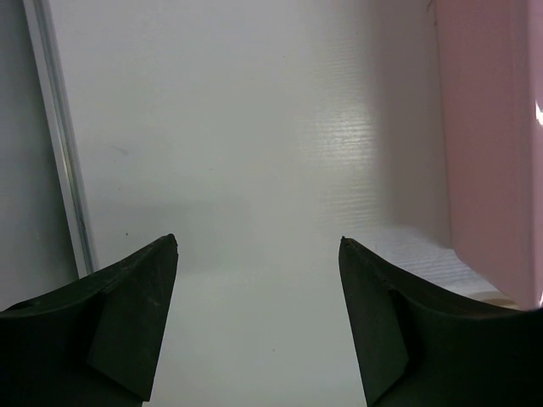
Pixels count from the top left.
> How far is pixel column 472, row 263 from where the picture was taken? Tell me briefly.
Close to 0.301 m.
> From the camera, how far is pixel column 296, row 90? Tell me briefly.
Around 0.317 m.
> For this image, determine the depth of pixel column 198, row 311. Tell me briefly.
The depth is 0.351 m.
> Tell me how far into the scene pixel column 314, row 363 sits, measured from the camera. Tell me briefly.
Estimated at 0.364 m.
